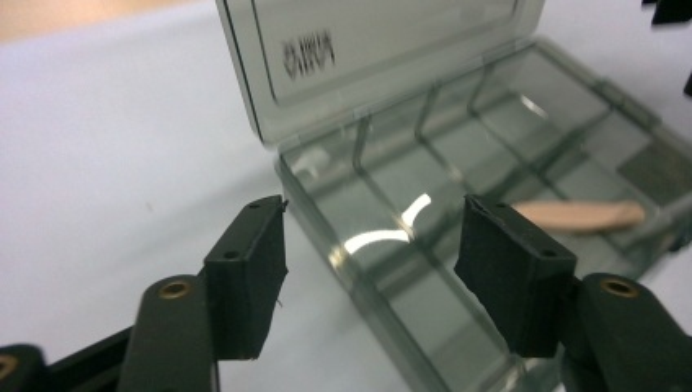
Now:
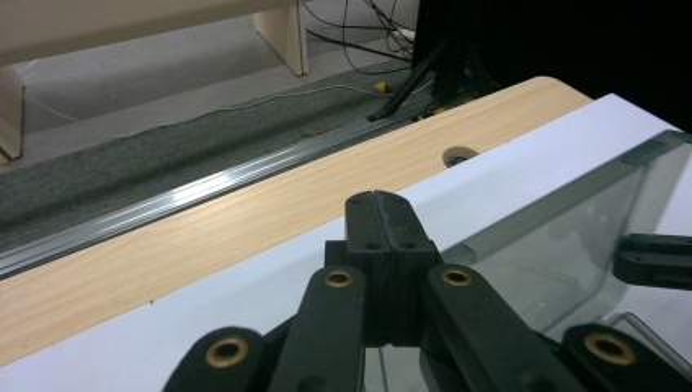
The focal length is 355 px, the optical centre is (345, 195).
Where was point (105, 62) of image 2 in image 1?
out of view
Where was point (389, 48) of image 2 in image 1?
out of view
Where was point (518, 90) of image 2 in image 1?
out of view
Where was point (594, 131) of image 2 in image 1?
out of view
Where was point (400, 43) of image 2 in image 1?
out of view
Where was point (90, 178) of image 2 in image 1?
out of view
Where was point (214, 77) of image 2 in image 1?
out of view
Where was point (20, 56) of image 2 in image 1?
out of view
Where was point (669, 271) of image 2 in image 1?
moved
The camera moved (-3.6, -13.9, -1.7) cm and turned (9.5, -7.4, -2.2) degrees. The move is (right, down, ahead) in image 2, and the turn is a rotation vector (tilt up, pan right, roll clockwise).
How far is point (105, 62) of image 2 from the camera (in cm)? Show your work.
Same point in image 1: out of view, so can't triangulate
Depth ≈ 169.5 cm
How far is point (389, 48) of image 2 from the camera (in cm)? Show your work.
Same point in image 1: out of view, so can't triangulate
Depth ≈ 179.7 cm
